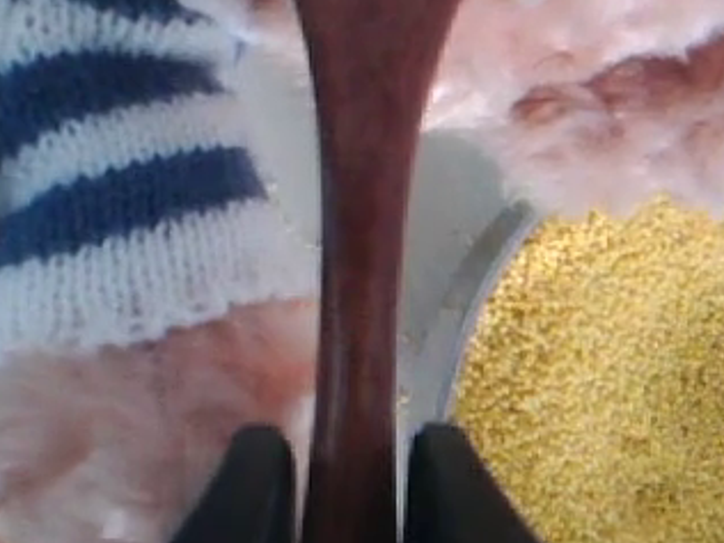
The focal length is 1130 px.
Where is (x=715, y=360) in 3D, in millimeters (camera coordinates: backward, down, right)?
(-236, 18, 73)

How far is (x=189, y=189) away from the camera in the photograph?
0.135 meters

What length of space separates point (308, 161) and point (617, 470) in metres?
0.094

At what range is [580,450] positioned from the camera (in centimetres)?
21.9

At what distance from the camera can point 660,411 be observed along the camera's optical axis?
0.761 feet

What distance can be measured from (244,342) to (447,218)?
5.30 inches

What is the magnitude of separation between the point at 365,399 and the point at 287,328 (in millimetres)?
33

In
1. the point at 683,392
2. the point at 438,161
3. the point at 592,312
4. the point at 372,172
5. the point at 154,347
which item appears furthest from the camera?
the point at 438,161

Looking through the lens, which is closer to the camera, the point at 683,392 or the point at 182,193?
the point at 182,193

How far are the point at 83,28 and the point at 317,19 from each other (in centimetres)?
4.4

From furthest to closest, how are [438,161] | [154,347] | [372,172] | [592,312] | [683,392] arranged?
[438,161] > [683,392] > [592,312] > [154,347] > [372,172]

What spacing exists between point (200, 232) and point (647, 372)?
12.4 centimetres

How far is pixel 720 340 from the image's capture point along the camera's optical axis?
0.236 metres

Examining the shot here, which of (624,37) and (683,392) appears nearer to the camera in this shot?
(624,37)

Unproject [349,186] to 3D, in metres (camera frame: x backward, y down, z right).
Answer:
(-0.101, -0.008, -0.001)

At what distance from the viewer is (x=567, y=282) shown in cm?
21.1

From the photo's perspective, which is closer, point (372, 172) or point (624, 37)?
point (372, 172)

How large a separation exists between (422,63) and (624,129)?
2.40 inches

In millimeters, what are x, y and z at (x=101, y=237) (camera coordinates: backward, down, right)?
(-131, -4, -30)

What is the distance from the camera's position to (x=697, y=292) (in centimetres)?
23.0

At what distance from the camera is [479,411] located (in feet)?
0.704

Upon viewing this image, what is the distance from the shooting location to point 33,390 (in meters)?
0.125

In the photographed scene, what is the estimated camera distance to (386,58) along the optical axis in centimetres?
10.0
